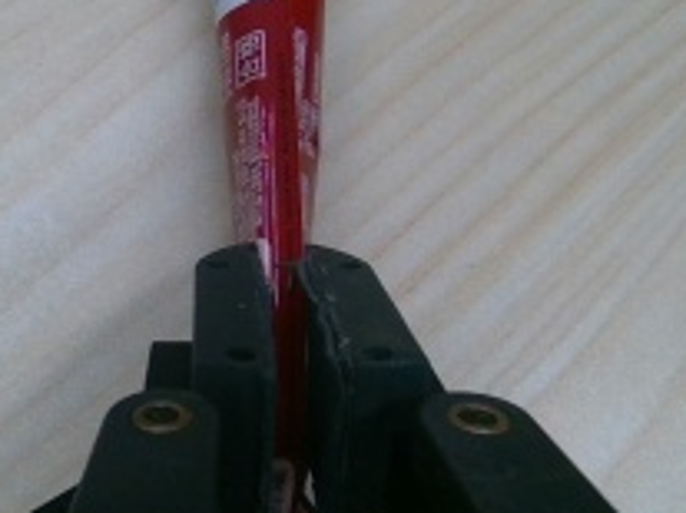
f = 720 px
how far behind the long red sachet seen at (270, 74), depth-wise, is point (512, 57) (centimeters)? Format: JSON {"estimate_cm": 5.6}
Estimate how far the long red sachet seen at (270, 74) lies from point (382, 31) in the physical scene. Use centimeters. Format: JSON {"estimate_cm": 5.9}
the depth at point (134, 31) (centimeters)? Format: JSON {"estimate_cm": 14.4}
